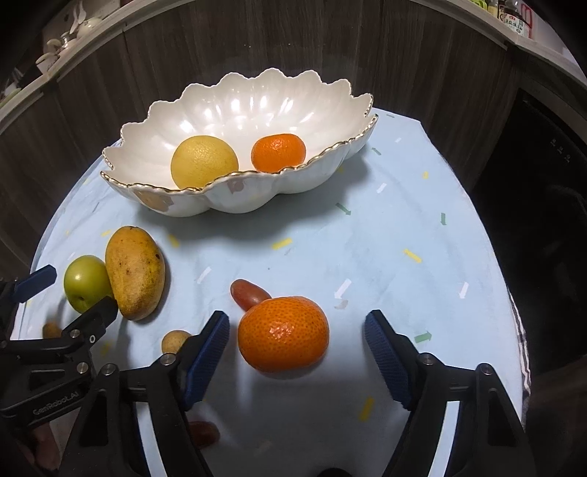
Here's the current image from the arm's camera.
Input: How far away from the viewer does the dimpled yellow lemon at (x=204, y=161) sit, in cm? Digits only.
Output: 14.9
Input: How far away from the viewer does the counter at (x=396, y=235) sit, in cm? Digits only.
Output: 16.3
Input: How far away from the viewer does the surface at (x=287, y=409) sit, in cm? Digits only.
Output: 10.3
